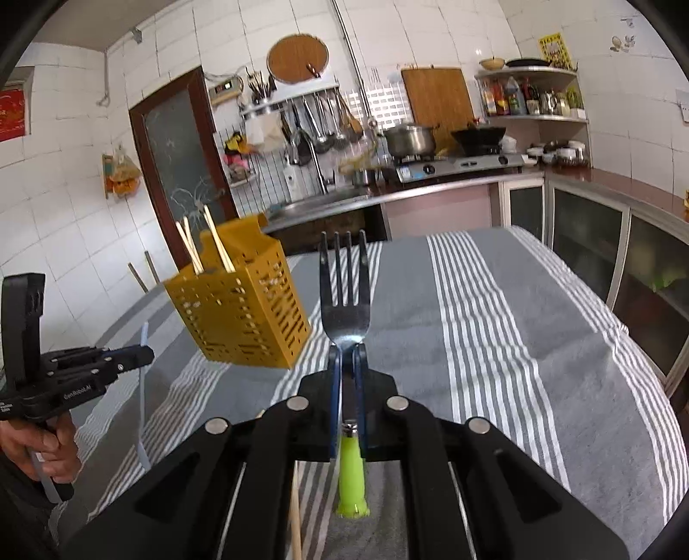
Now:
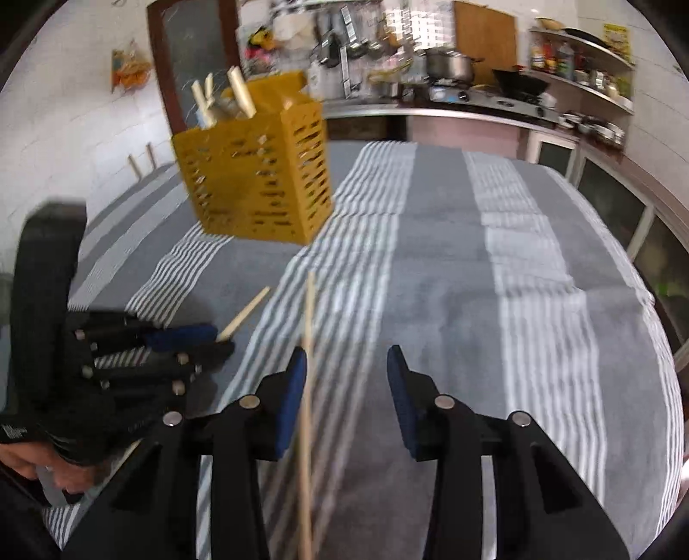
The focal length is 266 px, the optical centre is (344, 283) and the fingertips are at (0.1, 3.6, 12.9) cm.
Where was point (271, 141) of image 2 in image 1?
[244, 291]
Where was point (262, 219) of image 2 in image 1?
[250, 350]
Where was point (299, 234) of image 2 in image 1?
[282, 361]
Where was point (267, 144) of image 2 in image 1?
[241, 293]
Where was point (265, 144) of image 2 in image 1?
[239, 293]
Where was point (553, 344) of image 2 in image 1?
[505, 420]
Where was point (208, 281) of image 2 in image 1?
[214, 406]
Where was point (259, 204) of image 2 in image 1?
[245, 339]
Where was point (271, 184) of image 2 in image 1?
[250, 324]
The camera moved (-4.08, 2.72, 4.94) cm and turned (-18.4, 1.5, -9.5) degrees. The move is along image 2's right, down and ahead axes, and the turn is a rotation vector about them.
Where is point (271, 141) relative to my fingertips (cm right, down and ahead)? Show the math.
Match in image 1: (244, 291)
Lens distortion: too large to triangulate
Estimated depth ~ 18.2 cm
Right of the camera ~ -5.7 cm
Down from the camera ~ -11.2 cm
From the fingertips = (right, down, depth) - fingertips = (-5.7, -11.2, 18.2) - (0.1, 3.6, 12.9) = (-5.8, -14.8, 5.3) cm
Between the fingers? no
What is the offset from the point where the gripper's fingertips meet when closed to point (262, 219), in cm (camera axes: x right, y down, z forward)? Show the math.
Match in image 1: (250, 350)
Lens distortion: too large to triangulate
Estimated depth ~ 24.3 cm
Right of the camera ~ -8.0 cm
Down from the camera ~ -6.2 cm
From the fingertips = (right, down, depth) - fingertips = (-8.0, -6.2, 24.3) - (0.1, 3.6, 12.9) = (-8.1, -9.8, 11.4) cm
Between the fingers? no
